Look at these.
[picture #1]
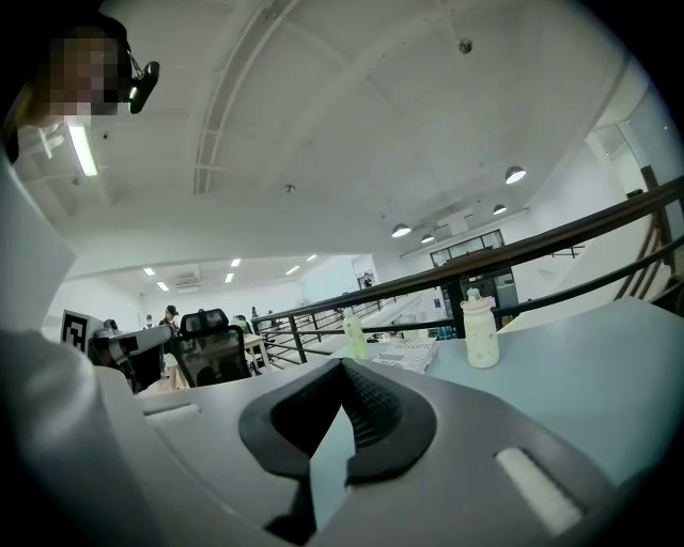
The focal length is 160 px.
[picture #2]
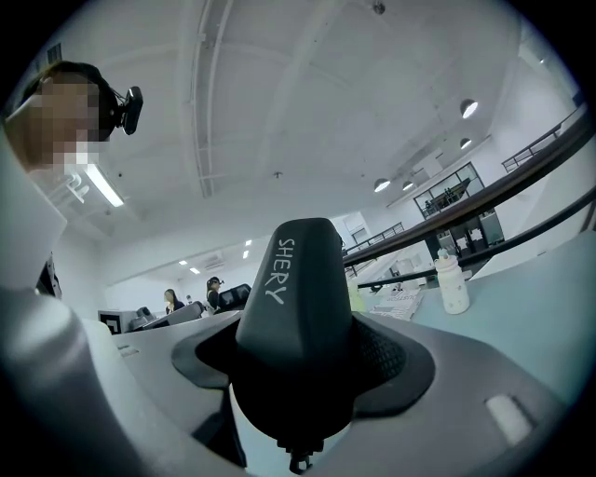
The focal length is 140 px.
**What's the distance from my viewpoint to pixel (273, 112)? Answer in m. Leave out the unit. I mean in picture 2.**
1.92

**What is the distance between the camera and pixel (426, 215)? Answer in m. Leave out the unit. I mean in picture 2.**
5.07

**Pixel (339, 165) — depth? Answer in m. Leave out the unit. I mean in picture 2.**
3.92

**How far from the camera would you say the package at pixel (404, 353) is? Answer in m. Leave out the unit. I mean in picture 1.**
0.47

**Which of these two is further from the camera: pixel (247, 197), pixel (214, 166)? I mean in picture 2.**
pixel (247, 197)

